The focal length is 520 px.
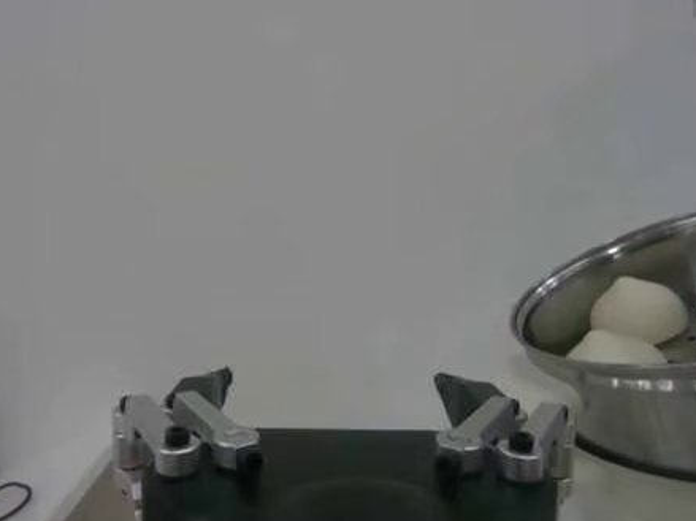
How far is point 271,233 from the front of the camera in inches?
27.58

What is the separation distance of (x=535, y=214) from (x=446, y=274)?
0.14 m

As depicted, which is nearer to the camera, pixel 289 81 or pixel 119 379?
pixel 289 81

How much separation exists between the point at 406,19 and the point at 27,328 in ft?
2.19

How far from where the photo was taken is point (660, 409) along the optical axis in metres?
0.32

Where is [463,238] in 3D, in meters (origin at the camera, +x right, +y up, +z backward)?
(0.152, 0.030, -0.705)

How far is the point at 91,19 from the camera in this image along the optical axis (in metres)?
0.65

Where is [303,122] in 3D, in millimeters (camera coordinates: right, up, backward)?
(-59, 181, -679)

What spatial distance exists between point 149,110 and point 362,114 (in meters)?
0.28

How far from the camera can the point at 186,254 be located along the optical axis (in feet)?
2.30

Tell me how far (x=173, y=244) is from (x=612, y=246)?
1.733 ft

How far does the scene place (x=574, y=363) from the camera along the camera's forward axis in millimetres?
353

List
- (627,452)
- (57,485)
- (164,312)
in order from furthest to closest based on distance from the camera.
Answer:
(164,312) > (57,485) > (627,452)

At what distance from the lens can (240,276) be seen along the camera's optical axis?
708 mm

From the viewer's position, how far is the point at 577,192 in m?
0.69

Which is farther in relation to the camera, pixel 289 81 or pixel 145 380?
pixel 145 380

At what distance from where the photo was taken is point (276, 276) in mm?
709

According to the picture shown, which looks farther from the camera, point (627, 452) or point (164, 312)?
point (164, 312)

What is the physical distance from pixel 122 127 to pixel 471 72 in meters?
0.46

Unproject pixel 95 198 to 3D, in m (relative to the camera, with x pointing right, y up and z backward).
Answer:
(-0.345, 0.084, -0.688)

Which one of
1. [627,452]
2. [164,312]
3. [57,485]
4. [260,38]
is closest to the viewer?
[627,452]

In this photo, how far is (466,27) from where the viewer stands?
661 millimetres

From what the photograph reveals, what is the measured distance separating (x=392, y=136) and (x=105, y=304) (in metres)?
0.46
